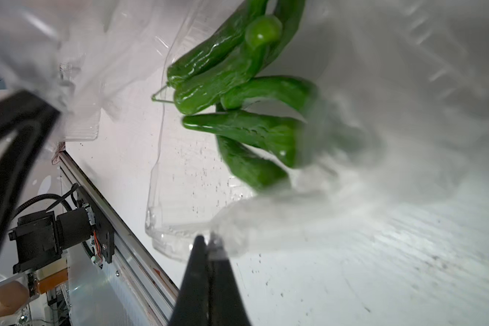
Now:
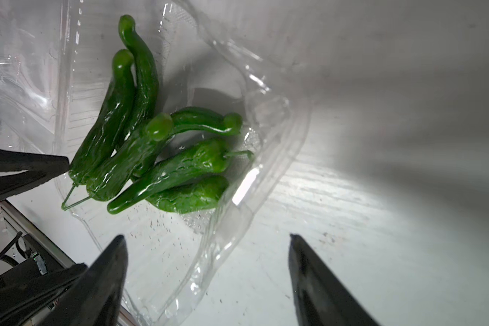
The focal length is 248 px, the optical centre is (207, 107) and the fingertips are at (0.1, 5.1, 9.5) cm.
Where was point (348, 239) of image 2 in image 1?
[467, 270]
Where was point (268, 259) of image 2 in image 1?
[353, 267]
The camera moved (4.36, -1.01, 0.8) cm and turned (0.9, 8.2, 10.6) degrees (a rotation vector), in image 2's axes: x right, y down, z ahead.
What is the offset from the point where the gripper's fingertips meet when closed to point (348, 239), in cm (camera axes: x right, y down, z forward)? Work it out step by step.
Match in image 1: (467, 270)
Lens distortion: small
With the camera's turn undone = (467, 270) rotated by (-0.9, -8.2, -10.6) degrees = (425, 212)
Parallax in x = 425 - 348 = 77 px
Pixels from centre = 425 - 207 = 218 px
Depth = (focal length * move right - pixels from centre * move ahead) / parallax = (248 * 4.36 - 218 * 0.8) / 77 = (1081.28 - 174.4) / 77 = 906.88 / 77 = 11.8 cm
Right of the camera: about 6.7 cm
Down from the camera: about 5.9 cm
From the fingertips = (right, down, depth) - fingertips = (6.7, 5.9, 11.8) - (0.1, 5.1, 9.5) = (6.6, 0.8, 2.3) cm
Between the fingers? no
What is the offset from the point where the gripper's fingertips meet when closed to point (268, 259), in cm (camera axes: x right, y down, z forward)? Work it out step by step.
Match in image 1: (353, 267)
Lens distortion: small
With the camera's turn undone = (353, 267) rotated by (-0.9, -8.2, -10.6) degrees = (334, 235)
Parallax in x = 334 - 268 = 66 px
Pixels from centre = 334 - 207 = 127 px
Depth = (focal length * move right - pixels from centre * move ahead) / parallax = (248 * 4.36 - 127 * 0.8) / 66 = (1081.28 - 101.6) / 66 = 979.68 / 66 = 14.8 cm
Right of the camera: about 3.7 cm
Down from the camera: about 8.5 cm
From the fingertips = (right, down, depth) - fingertips = (3.7, 8.5, 14.8) - (0.1, 5.1, 9.5) = (3.6, 3.4, 5.3) cm
Between the fingers? no
